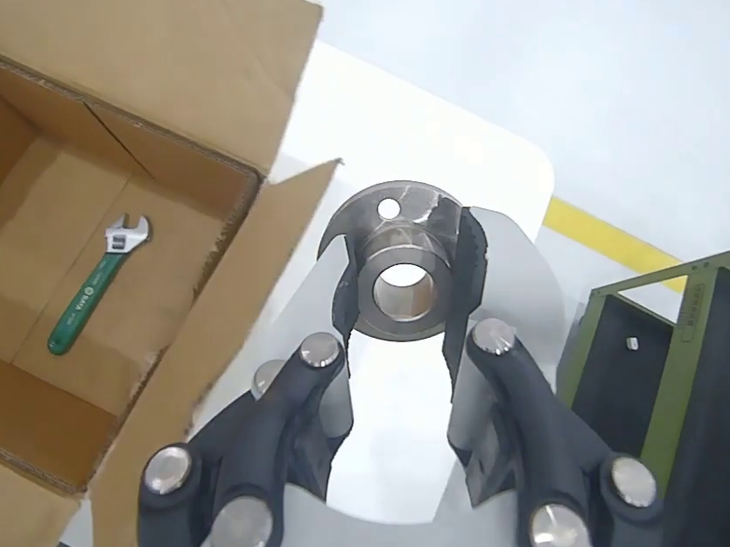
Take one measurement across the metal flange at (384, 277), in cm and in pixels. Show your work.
Real size: about 5.0 cm
Edges: (377, 338), (396, 181)
Size in the image = sqrt((396 - 377)^2 + (338 - 181)^2) = 158 px
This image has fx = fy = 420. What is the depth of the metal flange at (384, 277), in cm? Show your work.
Depth = focal length * real size / size in the image = 420 * 5.0 / 158 = 13.3 cm
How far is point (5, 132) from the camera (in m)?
0.403
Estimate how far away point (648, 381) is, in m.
0.961
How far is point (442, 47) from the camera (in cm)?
138.4
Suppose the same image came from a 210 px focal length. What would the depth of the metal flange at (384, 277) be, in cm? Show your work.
Depth = focal length * real size / size in the image = 210 * 5.0 / 158 = 6.6 cm
